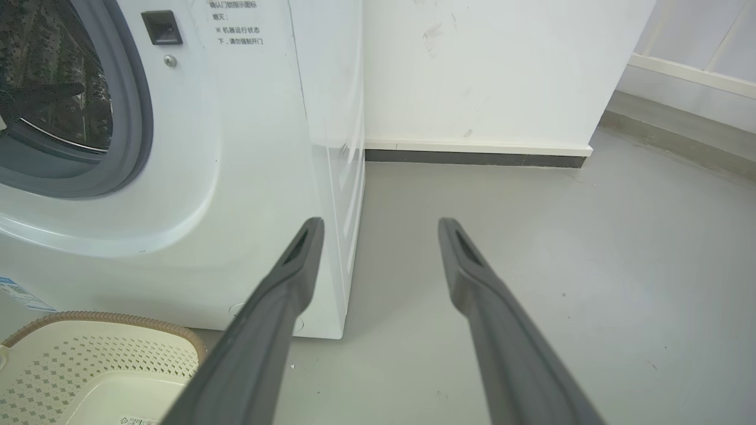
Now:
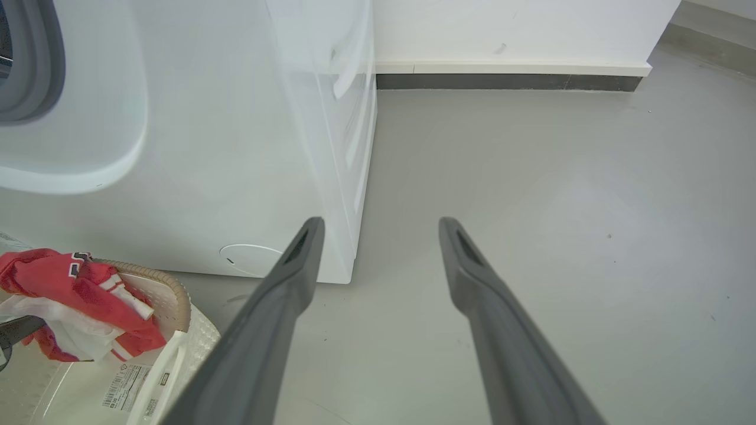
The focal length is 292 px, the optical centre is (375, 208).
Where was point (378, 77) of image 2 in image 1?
[366, 151]
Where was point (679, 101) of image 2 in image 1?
[618, 175]
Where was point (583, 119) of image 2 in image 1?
[539, 191]
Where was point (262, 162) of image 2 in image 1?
[286, 238]
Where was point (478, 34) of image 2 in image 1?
[449, 122]
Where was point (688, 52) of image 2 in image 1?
[625, 134]
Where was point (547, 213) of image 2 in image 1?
[512, 274]
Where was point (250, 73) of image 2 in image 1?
[291, 183]
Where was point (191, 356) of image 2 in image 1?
hidden
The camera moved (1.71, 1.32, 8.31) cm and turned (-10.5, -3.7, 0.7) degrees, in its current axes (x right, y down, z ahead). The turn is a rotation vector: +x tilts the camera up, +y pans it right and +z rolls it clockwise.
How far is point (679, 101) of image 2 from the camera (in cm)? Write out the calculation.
Same point in image 1: (618, 175)
Lens distortion: too large to triangulate
Depth by eye ~ 72.3 cm
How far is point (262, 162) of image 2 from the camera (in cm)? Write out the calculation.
Same point in image 1: (286, 238)
Lens distortion: small
With the camera's turn undone = (286, 238) rotated by (10.5, 3.7, -0.7) degrees = (306, 185)
Parallax in x = 306 - 262 = 44 px
Pixels from centre = 306 - 375 = -69 px
Depth = (focal length * move right - pixels from centre * move ahead) / parallax = (292 * 1.71 - (-69) * 8.31) / 44 = (499.32 - (-573.39)) / 44 = 1072.71 / 44 = 24.4 cm
